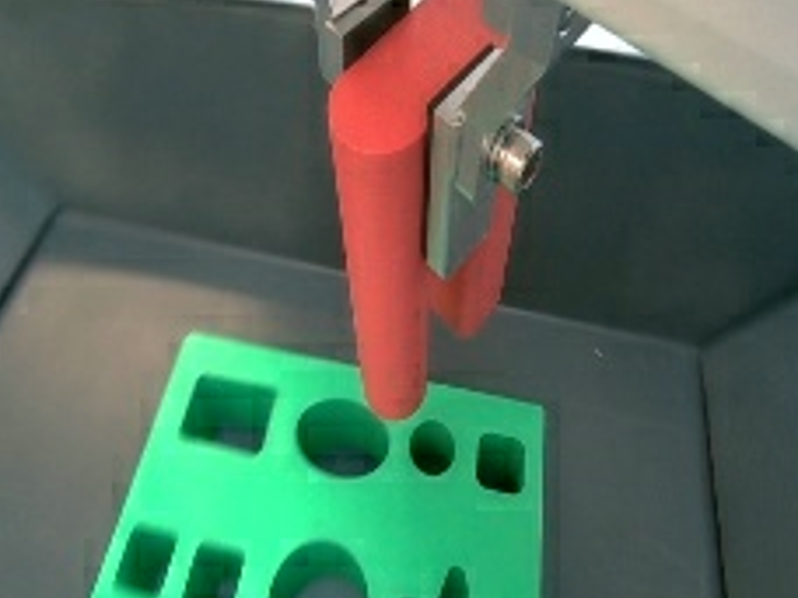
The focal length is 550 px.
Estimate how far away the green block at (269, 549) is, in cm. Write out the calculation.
Actual span ≈ 23.0 cm
Edge pixels: (110, 549), (540, 549)
Apparent span = 540 - 110 = 430 px
Distance from the camera = focal length × actual span / apparent span = 550 × 23.0 / 430 = 29.4 cm
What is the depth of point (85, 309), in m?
0.427
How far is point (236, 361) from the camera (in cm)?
34.5
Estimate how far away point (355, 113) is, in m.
0.114
